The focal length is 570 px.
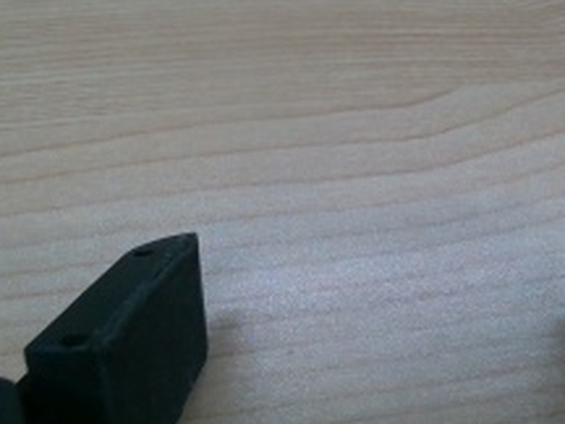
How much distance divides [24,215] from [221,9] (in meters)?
0.073

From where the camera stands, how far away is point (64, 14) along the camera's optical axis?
0.162m

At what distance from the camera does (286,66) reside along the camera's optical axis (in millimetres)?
147

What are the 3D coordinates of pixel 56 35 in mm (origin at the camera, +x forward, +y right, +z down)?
(158, -58, -46)

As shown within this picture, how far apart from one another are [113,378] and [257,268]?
58 millimetres

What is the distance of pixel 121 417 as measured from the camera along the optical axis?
67mm

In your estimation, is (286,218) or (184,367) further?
(286,218)

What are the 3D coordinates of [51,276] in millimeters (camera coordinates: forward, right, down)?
(125, -48, 14)

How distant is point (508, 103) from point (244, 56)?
0.068m

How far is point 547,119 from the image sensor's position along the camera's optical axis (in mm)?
133

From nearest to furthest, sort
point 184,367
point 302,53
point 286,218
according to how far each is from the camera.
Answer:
1. point 184,367
2. point 286,218
3. point 302,53

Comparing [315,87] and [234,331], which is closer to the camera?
[234,331]

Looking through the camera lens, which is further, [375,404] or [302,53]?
[302,53]

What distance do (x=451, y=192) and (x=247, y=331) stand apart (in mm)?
54

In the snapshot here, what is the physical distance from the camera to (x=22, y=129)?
0.144 meters

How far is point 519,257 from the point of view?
0.117 meters

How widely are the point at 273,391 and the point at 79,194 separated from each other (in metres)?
0.063

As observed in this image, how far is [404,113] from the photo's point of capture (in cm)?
13.7

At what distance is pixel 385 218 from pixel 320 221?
0.57 inches

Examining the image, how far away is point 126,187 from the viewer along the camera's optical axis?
0.134 meters

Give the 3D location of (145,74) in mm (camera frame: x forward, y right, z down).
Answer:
(149, -34, -34)

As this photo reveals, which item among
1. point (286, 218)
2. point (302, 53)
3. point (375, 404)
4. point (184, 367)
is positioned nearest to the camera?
point (184, 367)

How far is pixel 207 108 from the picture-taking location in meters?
0.143
